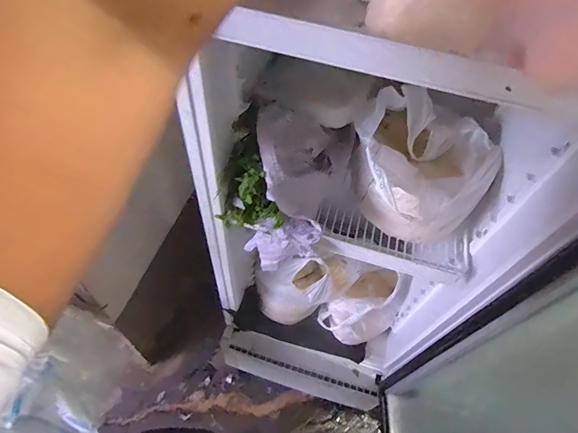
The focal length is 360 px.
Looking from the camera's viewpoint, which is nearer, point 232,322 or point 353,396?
point 232,322

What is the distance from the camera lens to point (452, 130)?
0.654 metres

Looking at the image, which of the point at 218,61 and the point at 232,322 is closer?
the point at 218,61

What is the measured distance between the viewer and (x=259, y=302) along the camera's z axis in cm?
103.7

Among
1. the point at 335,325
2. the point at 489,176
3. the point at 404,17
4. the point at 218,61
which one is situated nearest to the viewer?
the point at 404,17

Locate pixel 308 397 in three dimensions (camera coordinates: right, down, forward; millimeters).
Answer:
(75, 707, 1404)

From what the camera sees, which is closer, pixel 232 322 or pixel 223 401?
pixel 232 322

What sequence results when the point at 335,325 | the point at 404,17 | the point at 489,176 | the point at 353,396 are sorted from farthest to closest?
the point at 353,396 → the point at 335,325 → the point at 489,176 → the point at 404,17

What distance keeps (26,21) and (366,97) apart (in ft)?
1.770

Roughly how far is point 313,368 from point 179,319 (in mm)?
663

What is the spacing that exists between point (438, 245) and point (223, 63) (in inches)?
19.24

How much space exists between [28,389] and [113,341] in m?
0.250

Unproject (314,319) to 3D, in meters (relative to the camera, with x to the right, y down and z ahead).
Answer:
(0.073, 0.302, 1.051)

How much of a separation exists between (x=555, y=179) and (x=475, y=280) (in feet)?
0.733

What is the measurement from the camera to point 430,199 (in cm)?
54.9

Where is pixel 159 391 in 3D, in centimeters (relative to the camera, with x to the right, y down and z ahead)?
(-50.0, 68.0, 138.1)

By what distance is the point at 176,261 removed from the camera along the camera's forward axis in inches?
58.07

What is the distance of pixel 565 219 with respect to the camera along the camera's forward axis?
41.7 centimetres

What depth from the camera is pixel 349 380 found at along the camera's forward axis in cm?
106.1

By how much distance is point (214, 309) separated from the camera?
1500 millimetres

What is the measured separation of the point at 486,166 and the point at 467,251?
15.2 cm

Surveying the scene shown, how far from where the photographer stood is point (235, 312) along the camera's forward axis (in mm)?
1050

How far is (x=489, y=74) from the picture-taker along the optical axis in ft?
1.135
